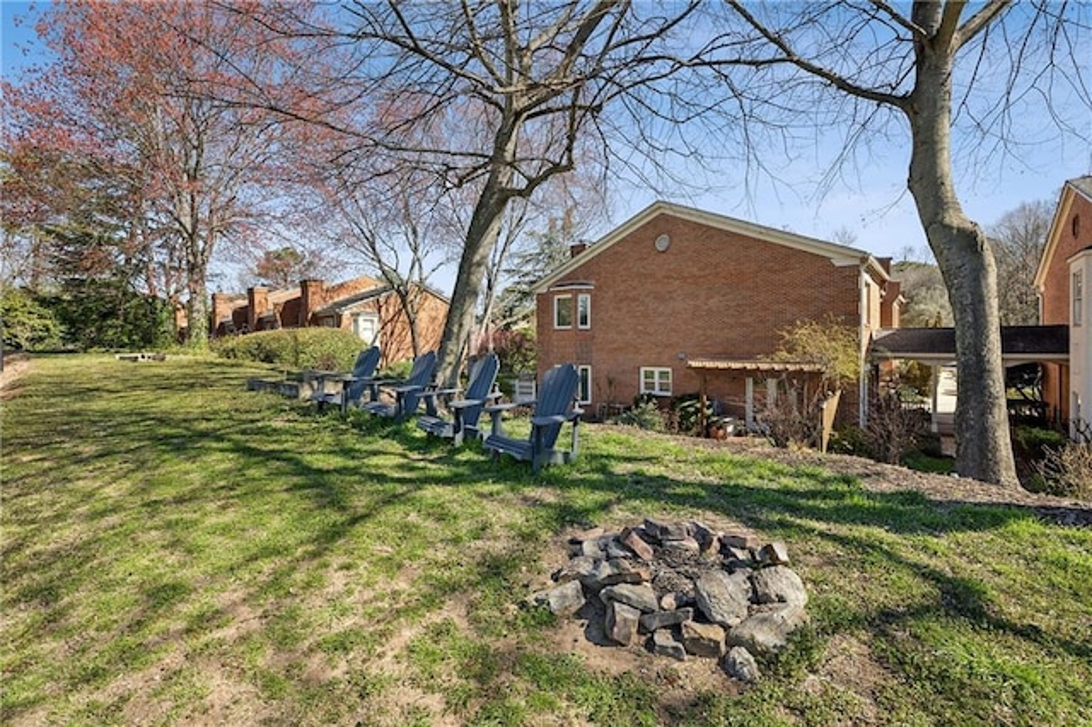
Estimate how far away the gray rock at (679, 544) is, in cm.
336.3
